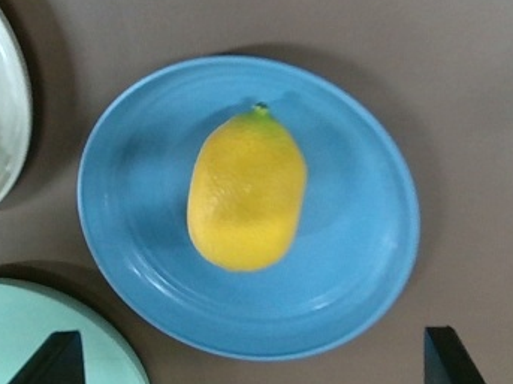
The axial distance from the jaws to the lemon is 12.2 centimeters.
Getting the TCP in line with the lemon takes 1.0 centimeters left and 1.4 centimeters up.
